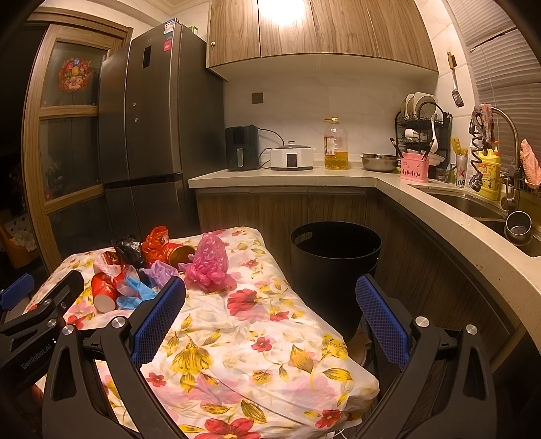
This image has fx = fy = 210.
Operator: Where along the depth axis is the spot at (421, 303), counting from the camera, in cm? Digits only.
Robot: 42.8
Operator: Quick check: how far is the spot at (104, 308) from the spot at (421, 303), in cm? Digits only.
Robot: 76.9
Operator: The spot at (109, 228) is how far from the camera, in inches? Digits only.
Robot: 48.8
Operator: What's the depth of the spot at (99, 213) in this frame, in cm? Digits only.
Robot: 116.6
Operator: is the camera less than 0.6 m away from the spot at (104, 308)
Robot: yes
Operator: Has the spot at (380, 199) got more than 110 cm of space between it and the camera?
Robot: no
